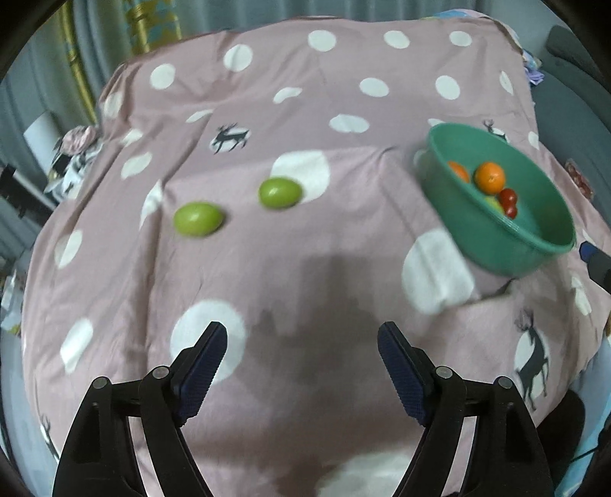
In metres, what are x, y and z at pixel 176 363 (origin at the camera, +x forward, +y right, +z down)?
(0.075, -0.049, 0.039)

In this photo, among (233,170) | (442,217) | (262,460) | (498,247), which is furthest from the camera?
(233,170)

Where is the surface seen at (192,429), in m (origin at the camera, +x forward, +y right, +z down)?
(0.129, -0.084, 0.126)

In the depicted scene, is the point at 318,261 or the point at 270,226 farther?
the point at 270,226

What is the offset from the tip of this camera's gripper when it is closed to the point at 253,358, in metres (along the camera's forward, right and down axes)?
(0.033, -0.037, 0.038)

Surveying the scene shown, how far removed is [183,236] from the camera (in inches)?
8.93

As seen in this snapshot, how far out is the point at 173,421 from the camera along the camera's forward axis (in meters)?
0.048

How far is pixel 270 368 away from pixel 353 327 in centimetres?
6.9

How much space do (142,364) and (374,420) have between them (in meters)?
0.180

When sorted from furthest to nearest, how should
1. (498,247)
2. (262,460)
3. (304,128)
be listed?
1. (304,128)
2. (498,247)
3. (262,460)

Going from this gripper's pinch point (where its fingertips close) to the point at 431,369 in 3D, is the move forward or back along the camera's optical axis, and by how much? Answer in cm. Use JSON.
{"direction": "back", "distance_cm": 5.9}

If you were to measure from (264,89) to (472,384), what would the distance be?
1.930ft

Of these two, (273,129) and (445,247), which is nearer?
(445,247)

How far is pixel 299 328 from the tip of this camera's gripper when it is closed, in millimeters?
48

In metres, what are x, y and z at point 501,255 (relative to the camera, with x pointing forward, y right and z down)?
(0.151, 0.171, -0.005)

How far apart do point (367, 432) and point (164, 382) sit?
0.135 m

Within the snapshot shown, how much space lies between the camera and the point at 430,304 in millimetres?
170

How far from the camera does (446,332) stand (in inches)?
5.56

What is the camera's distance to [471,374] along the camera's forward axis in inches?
4.55

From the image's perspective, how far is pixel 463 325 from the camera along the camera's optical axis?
0.439 ft

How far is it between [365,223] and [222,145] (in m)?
0.257

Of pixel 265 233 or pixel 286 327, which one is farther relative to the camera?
pixel 265 233

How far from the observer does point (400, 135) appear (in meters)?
0.324

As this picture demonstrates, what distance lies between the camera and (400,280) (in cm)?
18.9

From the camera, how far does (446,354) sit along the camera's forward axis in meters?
0.133

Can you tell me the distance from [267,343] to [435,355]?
126mm

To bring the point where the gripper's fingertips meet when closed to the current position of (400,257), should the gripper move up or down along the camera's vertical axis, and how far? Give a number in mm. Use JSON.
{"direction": "up", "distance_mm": 39}
